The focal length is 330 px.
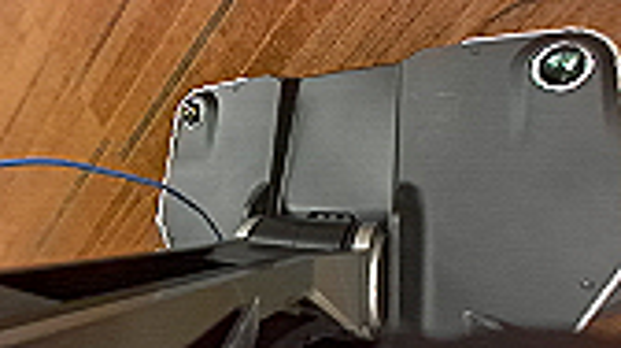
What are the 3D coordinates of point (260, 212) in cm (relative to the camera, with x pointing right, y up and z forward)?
(-7.4, -5.9, 50.3)

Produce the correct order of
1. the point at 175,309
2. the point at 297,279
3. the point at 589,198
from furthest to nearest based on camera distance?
the point at 589,198
the point at 297,279
the point at 175,309

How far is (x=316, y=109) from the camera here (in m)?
0.528

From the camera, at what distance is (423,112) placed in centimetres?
41.5

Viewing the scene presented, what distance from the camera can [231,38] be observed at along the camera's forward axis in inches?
36.48

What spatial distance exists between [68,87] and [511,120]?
142.3cm

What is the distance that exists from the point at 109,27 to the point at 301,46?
0.768m

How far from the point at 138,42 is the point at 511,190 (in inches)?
45.59

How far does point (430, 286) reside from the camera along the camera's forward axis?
1.181ft

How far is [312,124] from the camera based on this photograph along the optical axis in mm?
524

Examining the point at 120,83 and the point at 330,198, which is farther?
the point at 120,83

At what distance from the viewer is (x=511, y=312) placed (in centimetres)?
34.4

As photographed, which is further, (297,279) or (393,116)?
(393,116)

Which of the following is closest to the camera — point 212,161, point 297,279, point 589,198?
point 297,279

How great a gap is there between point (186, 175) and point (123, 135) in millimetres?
639

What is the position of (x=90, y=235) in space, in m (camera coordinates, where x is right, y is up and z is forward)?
(-0.720, -0.201, 1.096)

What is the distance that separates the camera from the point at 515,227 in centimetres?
35.7

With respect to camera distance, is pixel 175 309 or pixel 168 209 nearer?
pixel 175 309

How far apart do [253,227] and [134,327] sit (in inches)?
8.60

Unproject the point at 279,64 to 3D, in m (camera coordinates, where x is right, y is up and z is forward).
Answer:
(-0.078, 0.279, 0.854)

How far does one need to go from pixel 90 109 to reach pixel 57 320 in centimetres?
126.6

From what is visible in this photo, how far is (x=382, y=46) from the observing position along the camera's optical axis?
0.736 meters

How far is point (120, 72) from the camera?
111.6 centimetres
